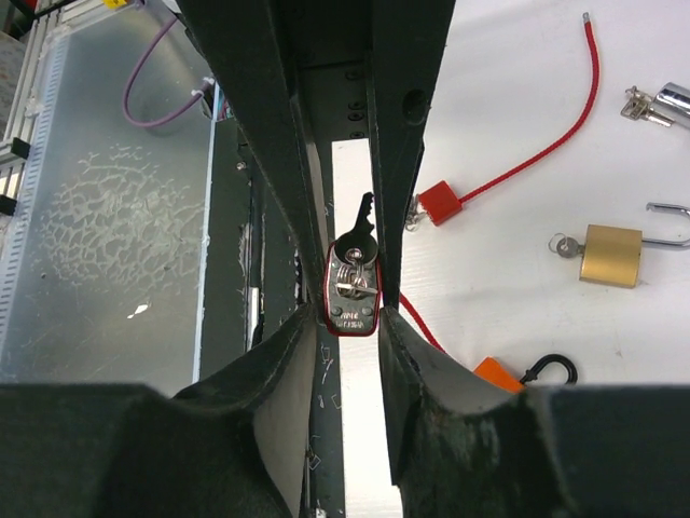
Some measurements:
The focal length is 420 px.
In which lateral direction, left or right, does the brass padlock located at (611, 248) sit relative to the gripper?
Right.

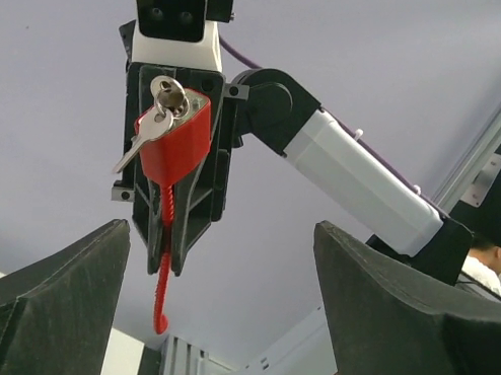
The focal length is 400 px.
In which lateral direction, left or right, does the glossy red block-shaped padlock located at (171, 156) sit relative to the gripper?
Left.

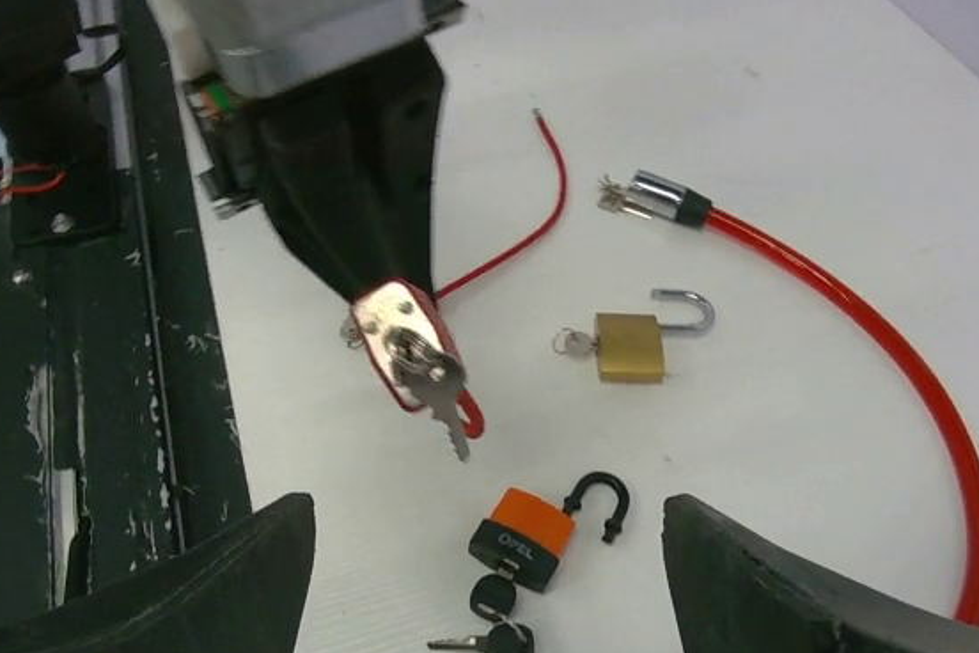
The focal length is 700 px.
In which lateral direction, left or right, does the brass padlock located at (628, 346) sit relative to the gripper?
Right.

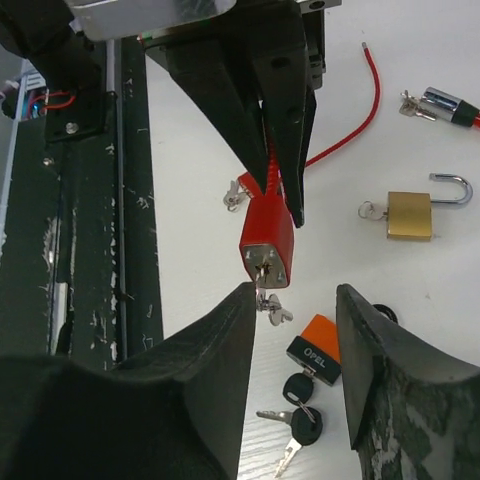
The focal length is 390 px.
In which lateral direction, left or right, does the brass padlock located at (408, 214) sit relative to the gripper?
Right.

